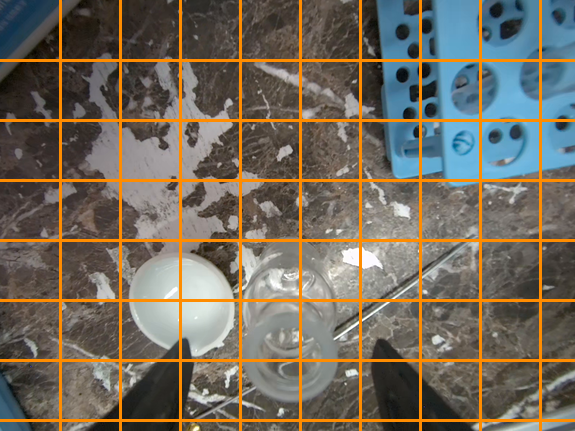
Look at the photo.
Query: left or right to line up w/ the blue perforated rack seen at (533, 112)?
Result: Right.
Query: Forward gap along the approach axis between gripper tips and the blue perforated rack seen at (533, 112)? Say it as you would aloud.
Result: Three centimetres.
